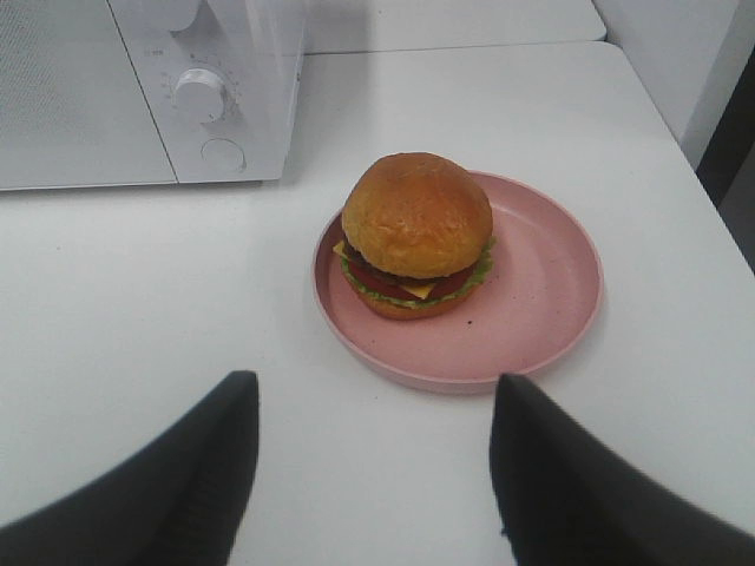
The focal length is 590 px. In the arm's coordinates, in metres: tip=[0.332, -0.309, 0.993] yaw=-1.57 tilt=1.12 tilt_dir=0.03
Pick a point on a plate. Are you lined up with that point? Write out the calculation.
Plate: pixel (544, 296)
Spot straight below the gripper: below the picture
Error right in the picture ≈ 0.109 m
Error up in the picture ≈ 0.216 m
Picture right, in the arm's axes = (cos(yaw), sin(yaw)) = (cos(-1.57), sin(-1.57)) = (0.001, -1.000)
Picture up, in the arm's axes = (-sin(yaw), cos(yaw)) = (1.000, 0.001)
Move = error right × picture right + error up × picture up = 0.109 × (0.001, -1.000) + 0.216 × (1.000, 0.001) = (0.216, -0.109) m
Target = tip + move = (0.332, -0.309) + (0.216, -0.109) = (0.548, -0.418) m
Length of the move = √(0.216² + (-0.109)²) = 0.242 m
Lined up (within 0.02 m)? 0.242 ≥ 0.02, so no
